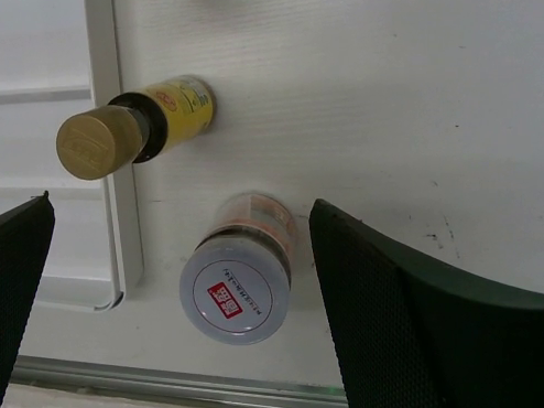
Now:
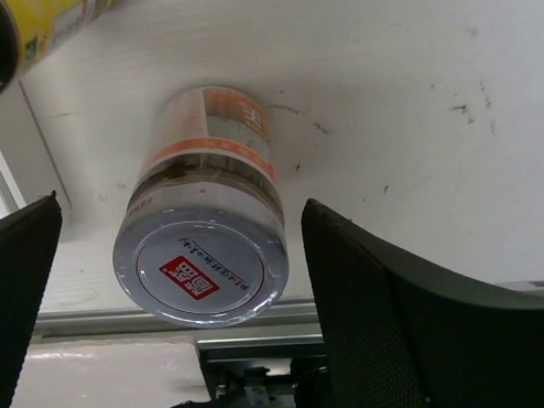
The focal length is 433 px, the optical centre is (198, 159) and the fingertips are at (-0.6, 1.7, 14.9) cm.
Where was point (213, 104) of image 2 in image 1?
[256, 204]
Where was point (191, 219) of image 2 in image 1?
[232, 257]
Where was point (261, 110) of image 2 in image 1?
[288, 215]
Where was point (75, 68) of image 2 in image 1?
[171, 171]
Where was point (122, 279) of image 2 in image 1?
[181, 298]
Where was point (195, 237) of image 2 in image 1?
[233, 269]
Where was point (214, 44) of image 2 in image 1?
[263, 167]
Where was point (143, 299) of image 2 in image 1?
[193, 313]
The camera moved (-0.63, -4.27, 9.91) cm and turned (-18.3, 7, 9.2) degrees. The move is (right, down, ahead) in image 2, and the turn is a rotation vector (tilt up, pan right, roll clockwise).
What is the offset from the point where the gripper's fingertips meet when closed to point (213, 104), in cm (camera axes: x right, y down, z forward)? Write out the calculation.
Same point in image 1: (256, 204)
Lens distortion: small
Corrected for the turn = (256, 204) rotated by (18.3, -7, -9.2) degrees = (198, 59)
Shift in y = 59 - 104 = -45 px
Pixels from centre = 59 - 159 = -100 px
Depth = (focal length * move down - pixels from centre * move ahead) / shift = (433 * (-4.27) - (-100) * 9.91) / (-45) = (-1848.91 - (-991)) / (-45) = -857.91 / (-45) = 19.1 cm
Right of the camera = (x - centre x) * depth / focal length = (213 - 198) * 19.1 / 433 = 0.7 cm
Down from the camera = (y - centre y) * depth / focal length = (104 - 159) * 19.1 / 433 = -2.4 cm
Offset = (right, down, depth) - fingertips = (0.7, -2.4, 19.1) - (-0.6, 1.7, 14.9) = (1.3, -4.1, 4.2) cm
Is that point where the fingertips would close? no
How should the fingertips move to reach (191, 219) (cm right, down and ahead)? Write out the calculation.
Same point in image 1: (232, 257)
Lens distortion: small
Corrected for the turn = (232, 257) rotated by (18.3, -7, -9.2) degrees = (183, 115)
Shift in y = 115 - 219 = -104 px
Pixels from centre = 115 - 159 = -44 px
Depth = (focal length * move down - pixels from centre * move ahead) / shift = (433 * (-4.27) - (-44) * 9.91) / (-104) = (-1848.91 - (-436.04)) / (-104) = -1412.87 / (-104) = 13.6 cm
Right of the camera = (x - centre x) * depth / focal length = (191 - 198) * 13.6 / 433 = -0.2 cm
Down from the camera = (y - centre y) * depth / focal length = (219 - 159) * 13.6 / 433 = 1.9 cm
Offset = (right, down, depth) - fingertips = (-0.2, 1.9, 13.6) - (-0.6, 1.7, 14.9) = (0.4, 0.2, -1.3) cm
Is that point where the fingertips would close? yes
